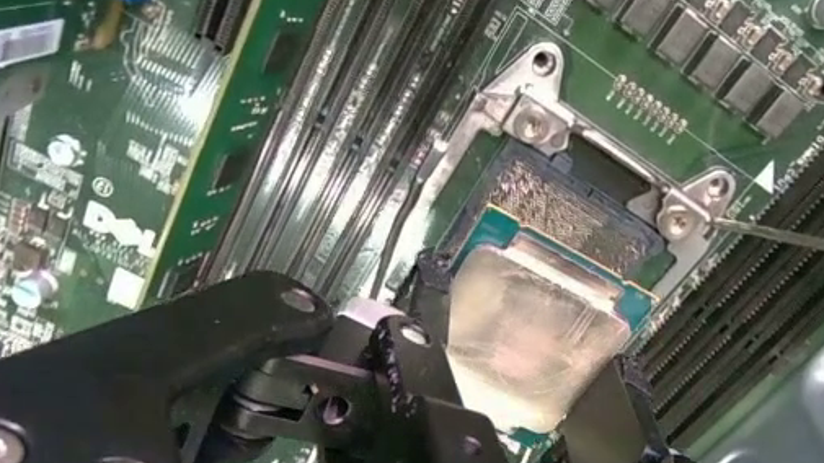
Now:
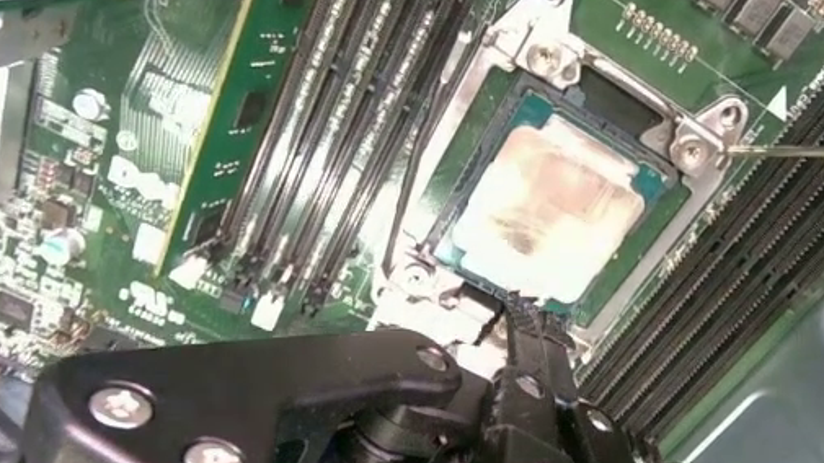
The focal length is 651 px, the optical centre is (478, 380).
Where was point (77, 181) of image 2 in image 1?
[50, 225]
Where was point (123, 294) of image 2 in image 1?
hidden
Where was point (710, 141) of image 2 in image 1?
[697, 211]
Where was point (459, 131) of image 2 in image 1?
[444, 190]
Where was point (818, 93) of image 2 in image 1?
[805, 169]
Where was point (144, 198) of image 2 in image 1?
[119, 243]
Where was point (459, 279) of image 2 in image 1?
hidden
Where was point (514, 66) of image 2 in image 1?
[502, 131]
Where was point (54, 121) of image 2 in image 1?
[27, 165]
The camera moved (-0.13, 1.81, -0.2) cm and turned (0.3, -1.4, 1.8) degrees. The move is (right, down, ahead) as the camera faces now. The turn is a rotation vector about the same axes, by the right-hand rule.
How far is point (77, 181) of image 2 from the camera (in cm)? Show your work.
Match in image 1: (50, 225)
Lens distortion: small
Without the rotation = (50, 225) rotated by (-0.3, 1.4, -1.8) degrees = (68, 244)
Parallax in y = 244 - 181 = 63 px
Pixels from centre = 244 - 380 = -136 px
Depth = (focal length · move down - pixels from centre · move ahead) / parallax = (651 · 1.81 - (-136) · (-0.2)) / 63 = (1178.31 - 27.2) / 63 = 1151.11 / 63 = 18.3 cm
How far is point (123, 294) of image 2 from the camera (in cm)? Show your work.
Match in image 1: hidden, so can't triangulate
Depth ≈ 20.3 cm
